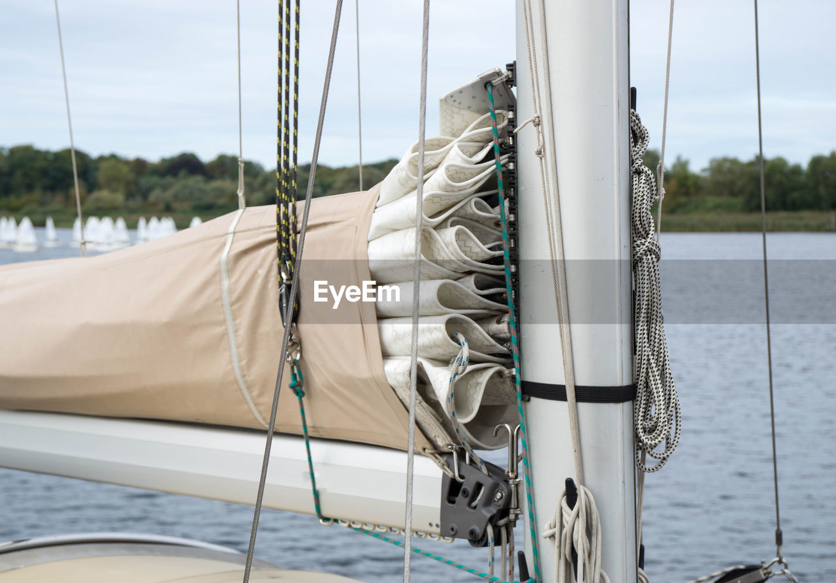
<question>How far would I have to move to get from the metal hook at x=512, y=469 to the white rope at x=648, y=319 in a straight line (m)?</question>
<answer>roughly 0.28 m</answer>
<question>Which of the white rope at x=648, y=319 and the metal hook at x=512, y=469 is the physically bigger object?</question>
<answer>the white rope</answer>
